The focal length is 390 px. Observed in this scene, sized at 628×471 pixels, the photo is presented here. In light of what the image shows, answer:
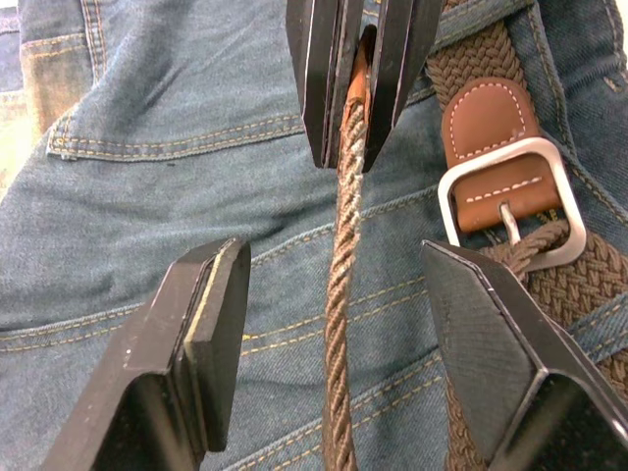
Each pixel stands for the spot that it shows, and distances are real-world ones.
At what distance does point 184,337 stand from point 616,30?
0.178m

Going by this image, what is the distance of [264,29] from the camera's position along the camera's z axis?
0.726ft

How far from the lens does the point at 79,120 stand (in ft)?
0.666

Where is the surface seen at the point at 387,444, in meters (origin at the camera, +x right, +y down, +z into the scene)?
(0.027, 0.074, 0.135)

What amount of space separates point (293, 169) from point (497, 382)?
129 millimetres

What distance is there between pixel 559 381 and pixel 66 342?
19.6cm

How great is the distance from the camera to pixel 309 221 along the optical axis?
0.168 m

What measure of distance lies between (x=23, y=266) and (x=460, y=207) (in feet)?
0.649

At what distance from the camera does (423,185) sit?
0.159m

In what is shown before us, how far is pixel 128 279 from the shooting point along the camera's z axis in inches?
7.14

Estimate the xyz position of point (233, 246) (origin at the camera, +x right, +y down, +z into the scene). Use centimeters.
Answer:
(-1.8, 0.3, 9.1)

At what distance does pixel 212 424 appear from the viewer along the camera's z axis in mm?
68

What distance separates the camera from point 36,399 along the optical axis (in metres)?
0.172

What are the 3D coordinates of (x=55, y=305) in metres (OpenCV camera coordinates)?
(-0.120, 0.034, 0.180)

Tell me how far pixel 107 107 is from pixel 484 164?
0.190 meters

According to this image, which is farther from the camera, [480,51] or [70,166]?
[70,166]

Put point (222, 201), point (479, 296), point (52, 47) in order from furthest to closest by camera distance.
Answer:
point (52, 47), point (222, 201), point (479, 296)

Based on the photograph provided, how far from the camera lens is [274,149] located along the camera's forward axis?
0.190 metres

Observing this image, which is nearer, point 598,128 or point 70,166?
point 598,128

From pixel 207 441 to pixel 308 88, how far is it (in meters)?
0.084

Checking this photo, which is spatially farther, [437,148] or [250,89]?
[250,89]

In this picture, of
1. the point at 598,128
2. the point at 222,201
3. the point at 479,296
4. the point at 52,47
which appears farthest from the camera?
the point at 52,47

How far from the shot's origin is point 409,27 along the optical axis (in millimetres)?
92
